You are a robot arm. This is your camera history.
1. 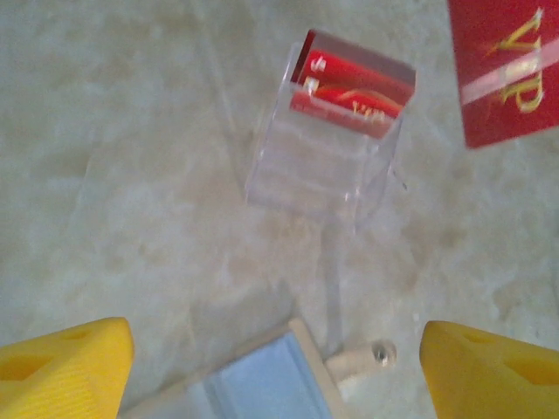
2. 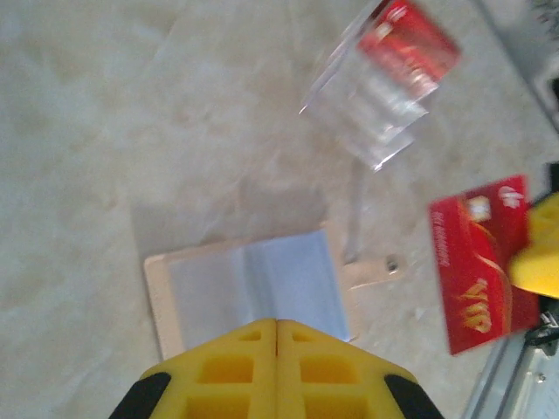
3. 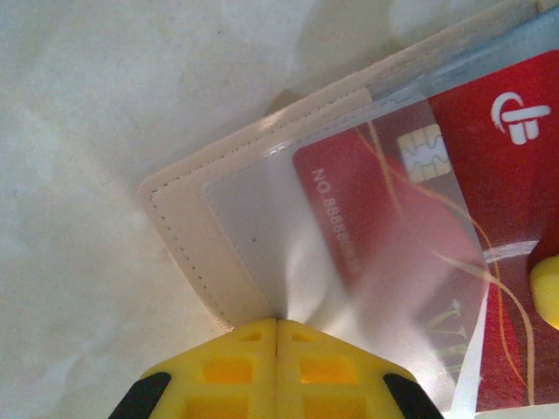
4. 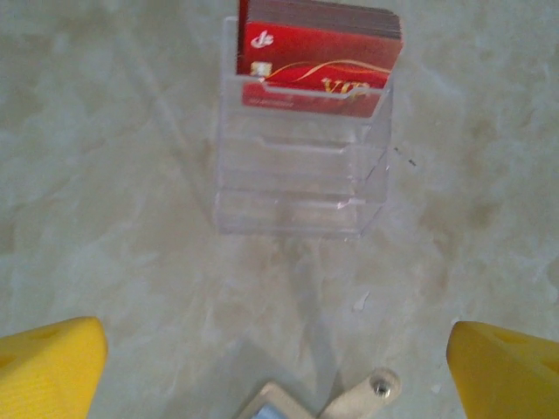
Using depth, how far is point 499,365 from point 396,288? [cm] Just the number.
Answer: 17.5
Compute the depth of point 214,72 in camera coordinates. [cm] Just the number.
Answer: 25.5
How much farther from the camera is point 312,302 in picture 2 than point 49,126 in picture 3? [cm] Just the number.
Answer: 20.1
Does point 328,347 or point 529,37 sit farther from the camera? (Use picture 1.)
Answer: point 328,347
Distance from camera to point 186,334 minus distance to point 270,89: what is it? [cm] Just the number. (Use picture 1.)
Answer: -6.4
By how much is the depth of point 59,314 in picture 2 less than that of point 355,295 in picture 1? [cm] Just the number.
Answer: 9.3
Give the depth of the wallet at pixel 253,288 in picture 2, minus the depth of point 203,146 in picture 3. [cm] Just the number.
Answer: 18.1
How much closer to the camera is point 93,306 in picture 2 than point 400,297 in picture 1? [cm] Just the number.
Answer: 9.2
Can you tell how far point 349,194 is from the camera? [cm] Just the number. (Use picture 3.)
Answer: 8.2
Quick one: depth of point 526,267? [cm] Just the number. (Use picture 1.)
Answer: 33.8
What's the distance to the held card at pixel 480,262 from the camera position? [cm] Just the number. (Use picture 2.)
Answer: 17.0
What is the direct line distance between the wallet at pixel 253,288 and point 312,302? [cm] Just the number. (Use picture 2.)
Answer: 5.1
